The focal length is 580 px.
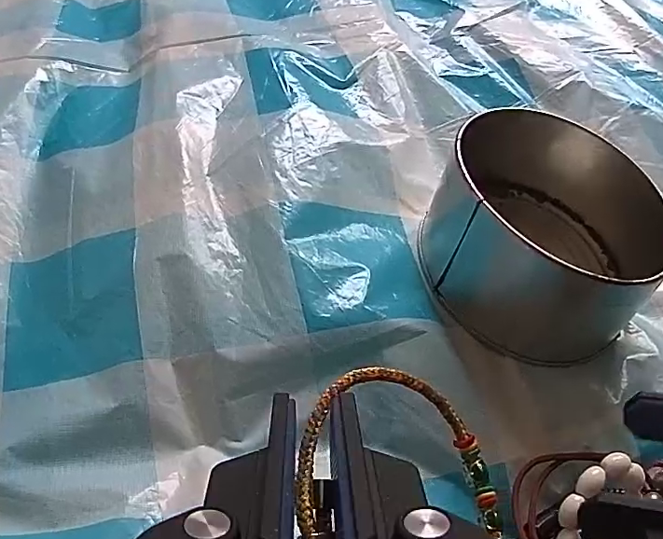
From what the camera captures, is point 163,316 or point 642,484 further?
point 163,316

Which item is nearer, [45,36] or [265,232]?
[265,232]

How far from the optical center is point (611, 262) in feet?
0.787

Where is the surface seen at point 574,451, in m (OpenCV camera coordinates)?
(0.086, 0.063, 0.181)

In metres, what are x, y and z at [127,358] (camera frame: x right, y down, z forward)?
(-0.066, 0.029, 0.178)

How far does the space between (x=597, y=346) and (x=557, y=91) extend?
172mm

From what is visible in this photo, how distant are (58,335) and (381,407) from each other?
11.5cm

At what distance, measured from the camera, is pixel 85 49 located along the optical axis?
28.5cm

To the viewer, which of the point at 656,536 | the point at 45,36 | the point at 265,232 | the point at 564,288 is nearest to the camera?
the point at 656,536

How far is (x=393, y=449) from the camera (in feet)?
0.586

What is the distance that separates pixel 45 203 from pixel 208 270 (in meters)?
0.084

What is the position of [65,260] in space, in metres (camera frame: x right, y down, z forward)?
(-0.100, -0.003, 0.201)

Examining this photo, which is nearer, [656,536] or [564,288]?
[656,536]

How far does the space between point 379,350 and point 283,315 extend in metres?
0.034

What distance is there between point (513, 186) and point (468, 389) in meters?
0.107

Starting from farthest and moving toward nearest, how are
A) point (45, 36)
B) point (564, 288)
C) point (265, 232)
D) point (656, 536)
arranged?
point (45, 36) → point (265, 232) → point (564, 288) → point (656, 536)

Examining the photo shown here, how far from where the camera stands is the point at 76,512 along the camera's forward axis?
0.146 metres

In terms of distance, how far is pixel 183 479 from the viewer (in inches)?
6.28

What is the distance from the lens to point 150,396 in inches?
6.82

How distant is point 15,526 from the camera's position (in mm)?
140

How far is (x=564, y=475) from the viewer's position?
176 mm

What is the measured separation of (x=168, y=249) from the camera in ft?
0.649

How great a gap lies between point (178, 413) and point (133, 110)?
0.488ft
